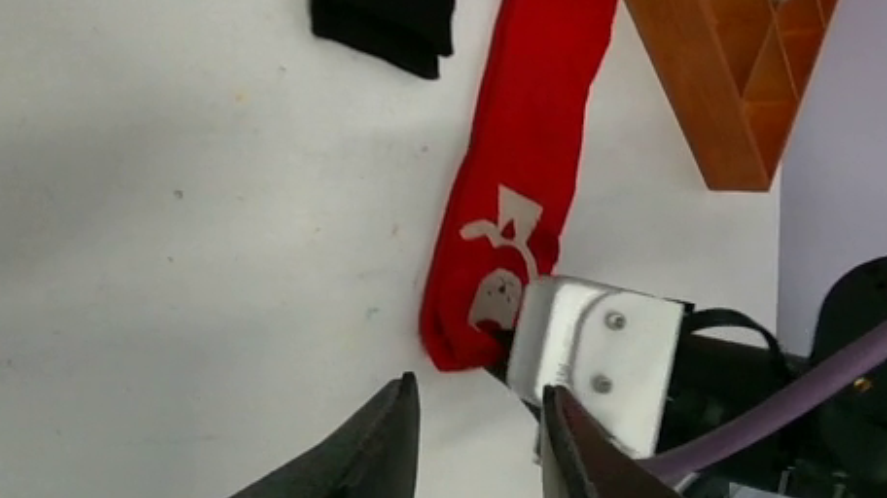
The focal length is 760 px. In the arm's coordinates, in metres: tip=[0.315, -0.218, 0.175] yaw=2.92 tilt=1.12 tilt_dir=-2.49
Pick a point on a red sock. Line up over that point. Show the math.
Red sock: at (514, 187)
Where the gripper would land: (97, 321)
Offset right in the image ≈ 0.203 m
Offset up in the image ≈ 0.049 m
Image right, in the arm's axes = (cos(yaw), sin(yaw)) = (cos(2.92), sin(2.92)) = (-0.976, 0.220)
Image up, in the arm's axes = (-sin(yaw), cos(yaw)) = (-0.220, -0.976)
Move = offset right × image right + offset up × image up = 0.203 × (-0.976, 0.220) + 0.049 × (-0.220, -0.976) = (-0.209, -0.003) m
Goal = tip + move = (0.315, -0.218) + (-0.209, -0.003) = (0.106, -0.221) m
Distance to move = √((-0.209)² + (-0.003)²) = 0.209 m
Lined up before moving (within 0.02 m)? 0.209 ≥ 0.02, so no
